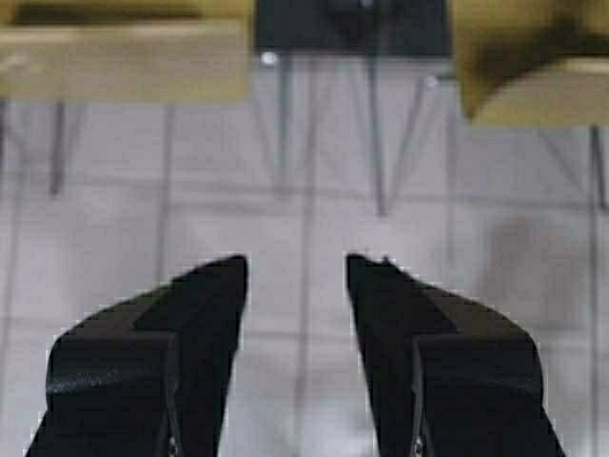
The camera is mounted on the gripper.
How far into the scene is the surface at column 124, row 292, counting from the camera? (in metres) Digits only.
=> 1.197
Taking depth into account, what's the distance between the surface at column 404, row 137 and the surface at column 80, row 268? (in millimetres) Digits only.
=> 673
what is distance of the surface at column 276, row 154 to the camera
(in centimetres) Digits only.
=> 121.9
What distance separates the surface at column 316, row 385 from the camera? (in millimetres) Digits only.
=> 1182
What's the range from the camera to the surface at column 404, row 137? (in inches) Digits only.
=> 48.1
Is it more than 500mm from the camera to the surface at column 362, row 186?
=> yes
